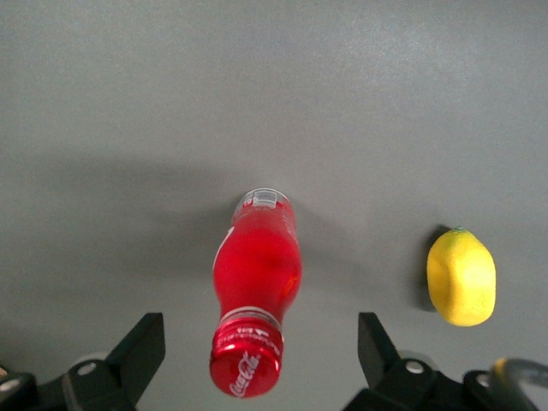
Is the coke bottle at (x=255, y=288) out past 24 centimetres from the camera? Reply YES or NO. Answer: NO.
Camera-to-point at (x=304, y=104) range? (in cm) Answer: 26.9 centimetres.
Estimate the camera's range to the point at (x=56, y=98). (in cm) Answer: 26.4 centimetres.
How far is the point at (x=341, y=189) from where the picture was taken? (in cm) Answer: 28.9 centimetres.
